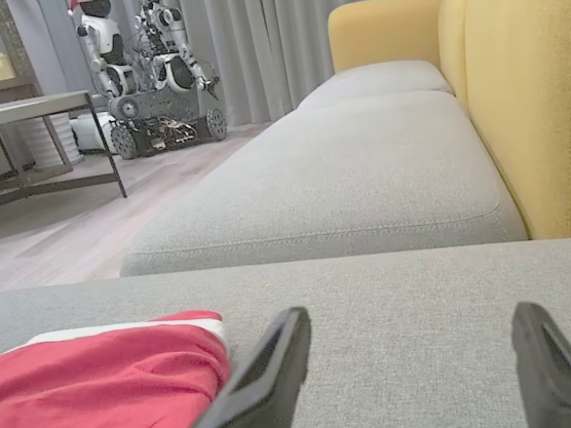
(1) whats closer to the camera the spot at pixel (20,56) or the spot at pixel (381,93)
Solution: the spot at pixel (381,93)
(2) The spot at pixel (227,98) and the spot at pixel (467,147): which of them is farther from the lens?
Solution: the spot at pixel (227,98)
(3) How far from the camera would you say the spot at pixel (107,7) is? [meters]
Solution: 3.79 m
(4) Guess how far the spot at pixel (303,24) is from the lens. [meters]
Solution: 3.79 m
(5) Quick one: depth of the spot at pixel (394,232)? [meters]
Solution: 0.63 m
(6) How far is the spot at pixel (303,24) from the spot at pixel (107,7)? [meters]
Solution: 1.26 m
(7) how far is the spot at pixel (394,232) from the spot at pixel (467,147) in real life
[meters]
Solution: 0.34 m
